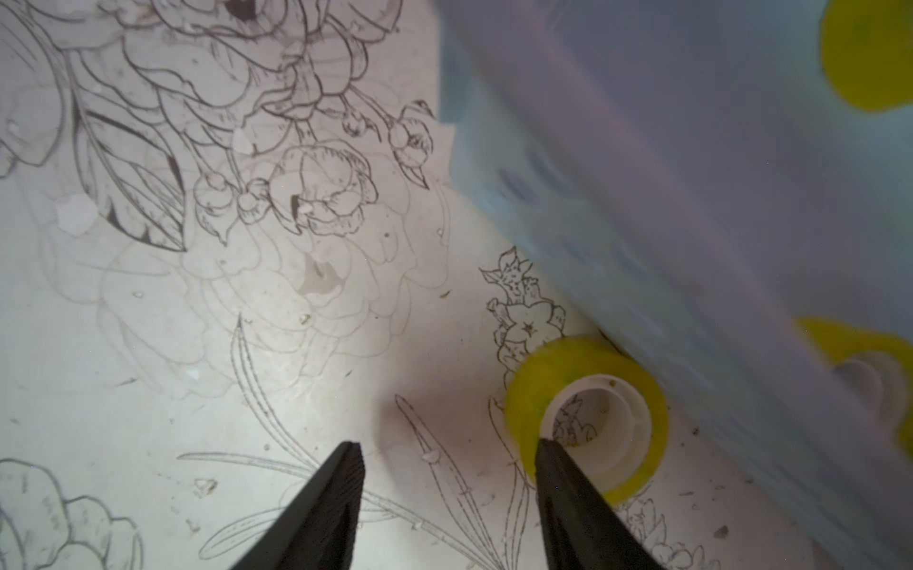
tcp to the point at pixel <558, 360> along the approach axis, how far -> 2.2 cm.
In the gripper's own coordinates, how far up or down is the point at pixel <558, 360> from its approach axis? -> 1.8 cm up.
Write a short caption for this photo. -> Gripper reaching toward a yellow roll
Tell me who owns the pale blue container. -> The photo can't tell me that.
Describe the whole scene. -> Two dark gripper fingers point toward a yellow ring-shaped roll with a white core, lying on a pale surface printed with line drawings of flowers and leaves. A pale bluish container sits to the right, with more yellow rolls visible in or behind it.
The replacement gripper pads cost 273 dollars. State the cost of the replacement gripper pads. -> 273 dollars
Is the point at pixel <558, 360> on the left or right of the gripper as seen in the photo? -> Right.
